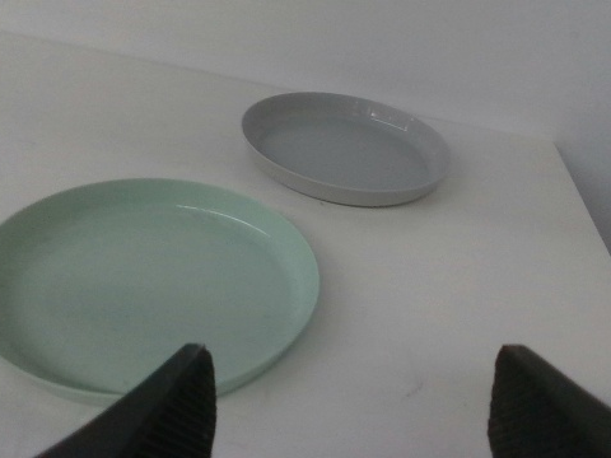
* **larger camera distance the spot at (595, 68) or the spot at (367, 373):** the spot at (595, 68)
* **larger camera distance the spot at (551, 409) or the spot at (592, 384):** the spot at (592, 384)
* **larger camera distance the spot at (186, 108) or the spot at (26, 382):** the spot at (186, 108)
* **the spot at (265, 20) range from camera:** 59.6 centimetres
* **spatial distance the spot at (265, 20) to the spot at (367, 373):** 41.9 centimetres
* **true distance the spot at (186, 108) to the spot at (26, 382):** 33.0 centimetres
